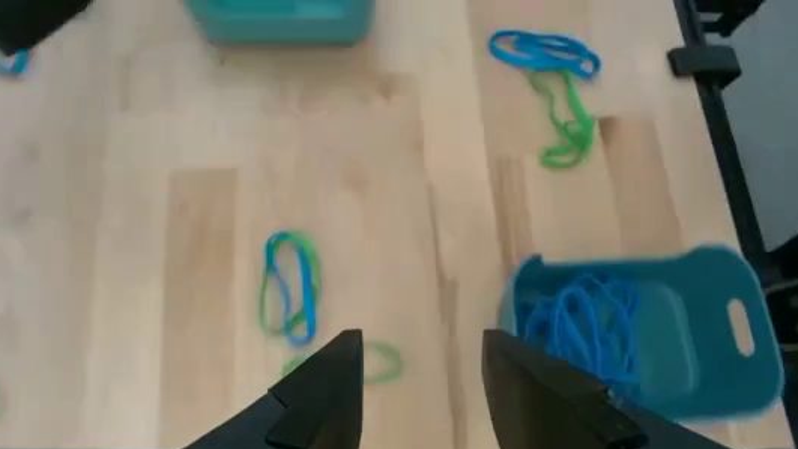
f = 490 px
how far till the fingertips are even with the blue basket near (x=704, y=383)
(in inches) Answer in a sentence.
Moving straight along its axis, the tool tip reaches the level of the blue basket near (x=704, y=383) after 7.0 in.

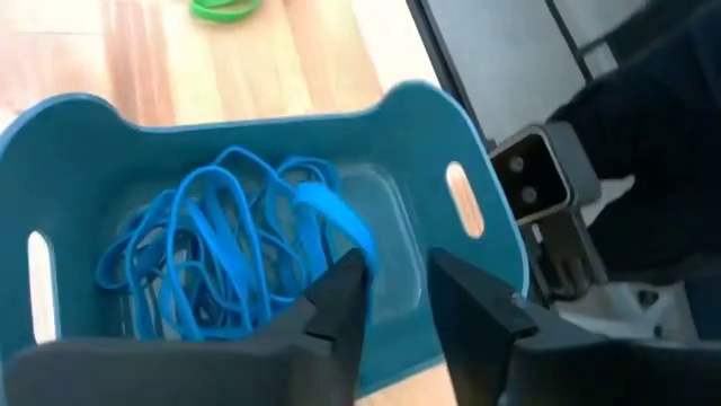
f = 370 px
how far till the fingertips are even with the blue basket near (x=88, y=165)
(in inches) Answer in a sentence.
Moving straight along its axis, the tool tip reaches the level of the blue basket near (x=88, y=165) after 0.7 in.

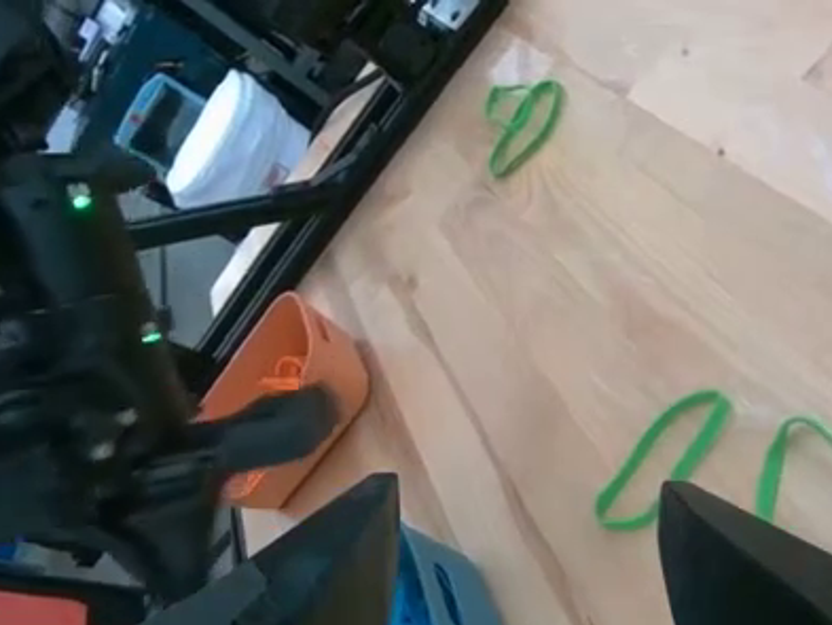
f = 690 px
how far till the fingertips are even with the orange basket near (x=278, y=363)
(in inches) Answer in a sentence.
Moving straight along its axis, the tool tip reaches the level of the orange basket near (x=278, y=363) after 15.8 in.

